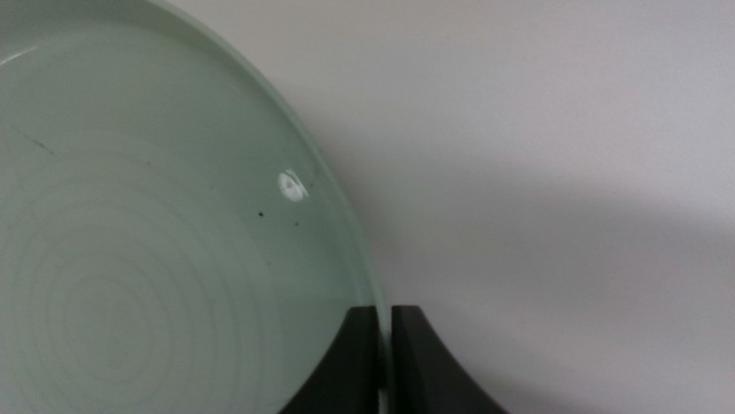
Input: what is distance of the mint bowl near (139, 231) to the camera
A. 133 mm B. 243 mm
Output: A
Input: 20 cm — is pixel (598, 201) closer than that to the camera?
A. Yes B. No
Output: A
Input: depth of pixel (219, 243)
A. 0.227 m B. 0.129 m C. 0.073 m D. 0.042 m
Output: B
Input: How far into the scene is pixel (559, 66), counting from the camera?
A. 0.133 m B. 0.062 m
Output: A
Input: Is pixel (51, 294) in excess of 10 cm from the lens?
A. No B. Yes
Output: B
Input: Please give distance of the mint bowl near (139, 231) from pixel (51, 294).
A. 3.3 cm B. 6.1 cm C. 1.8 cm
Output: A
